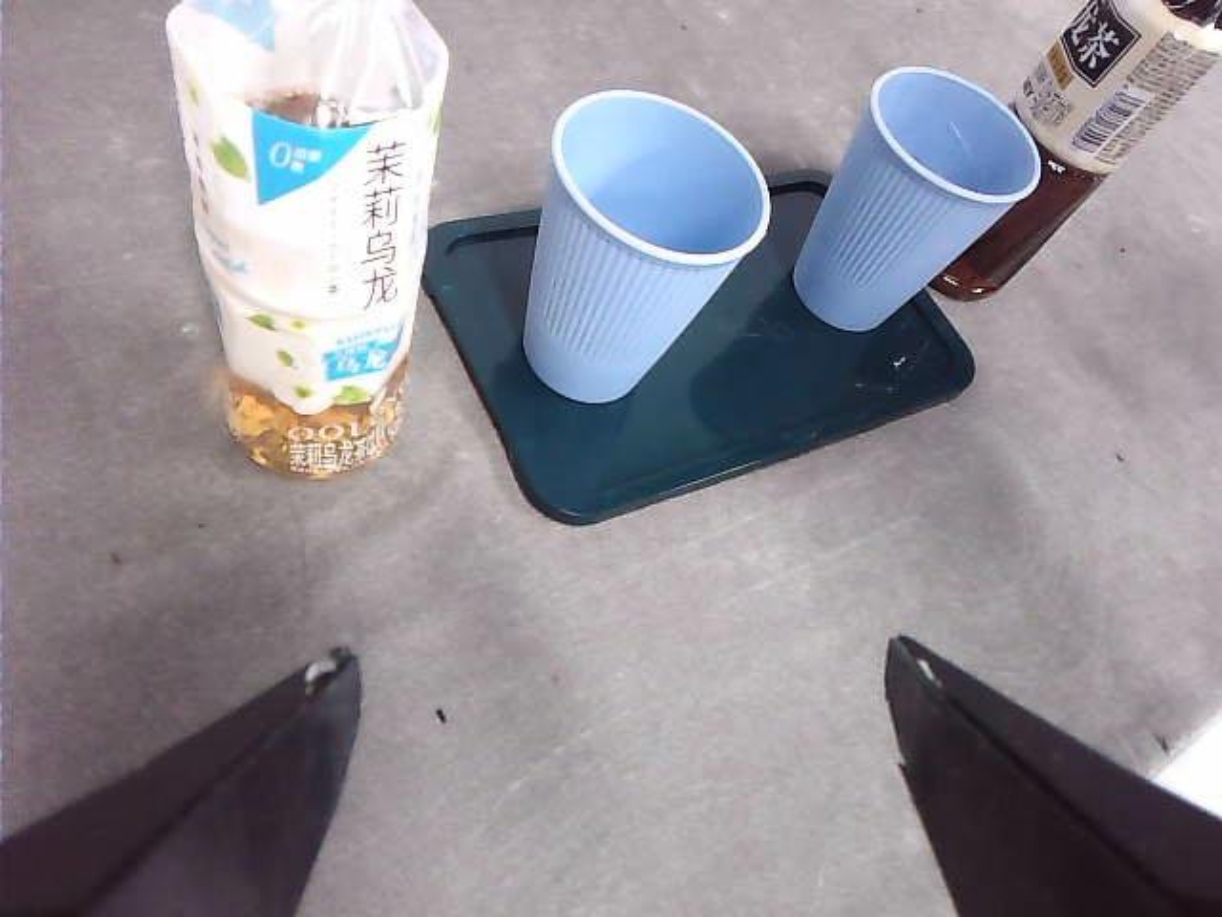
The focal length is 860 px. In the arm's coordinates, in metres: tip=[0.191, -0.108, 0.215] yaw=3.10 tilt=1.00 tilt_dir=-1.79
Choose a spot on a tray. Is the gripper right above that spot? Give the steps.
Tray: at (760, 383)
Where the gripper would land: (474, 896)
Offset right in the image: about 0.115 m
Offset up in the image: about 0.225 m
Image right, in the arm's axes = (cos(yaw), sin(yaw)) = (cos(3.10), sin(3.10)) = (-0.999, 0.042)
Image up, in the arm's axes = (-sin(yaw), cos(yaw)) = (-0.042, -0.999)
Move = offset right * image right + offset up * image up = 0.115 * (-0.999, 0.042) + 0.225 * (-0.042, -0.999) = (-0.124, -0.220) m
Target = tip + move = (0.191, -0.108) + (-0.124, -0.220) = (0.067, -0.328) m
Length of the move = sqrt((-0.124)^2 + (-0.220)^2) = 0.253 m
Lined up (within 0.02 m)? 0.253 >= 0.02, so no
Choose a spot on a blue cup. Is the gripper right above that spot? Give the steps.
Blue cup: at (898, 228)
Where the gripper would land: (474, 896)
Offset right in the image: about 0.154 m
Offset up in the image: about 0.263 m
Image right, in the arm's axes = (cos(yaw), sin(yaw)) = (cos(3.10), sin(3.10)) = (-0.999, 0.042)
Image up, in the arm's axes = (-sin(yaw), cos(yaw)) = (-0.042, -0.999)
Move = offset right * image right + offset up * image up = 0.154 * (-0.999, 0.042) + 0.263 * (-0.042, -0.999) = (-0.165, -0.256) m
Target = tip + move = (0.191, -0.108) + (-0.165, -0.256) = (0.026, -0.364) m
Length of the move = sqrt((-0.165)^2 + (-0.256)^2) = 0.305 m
Lined up (within 0.02 m)? 0.305 >= 0.02, so no
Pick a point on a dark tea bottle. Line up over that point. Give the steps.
Dark tea bottle: at (1127, 58)
Where the gripper would land: (474, 896)
Offset right in the image: about 0.231 m
Offset up in the image: about 0.309 m
Image right, in the arm's axes = (cos(yaw), sin(yaw)) = (cos(3.10), sin(3.10)) = (-0.999, 0.042)
Image up, in the arm's axes = (-sin(yaw), cos(yaw)) = (-0.042, -0.999)
Move = offset right * image right + offset up * image up = 0.231 * (-0.999, 0.042) + 0.309 * (-0.042, -0.999) = (-0.244, -0.299) m
Target = tip + move = (0.191, -0.108) + (-0.244, -0.299) = (-0.053, -0.407) m
Length of the move = sqrt((-0.244)^2 + (-0.299)^2) = 0.386 m
Lined up before the move (within 0.02 m)? 0.386 >= 0.02, so no
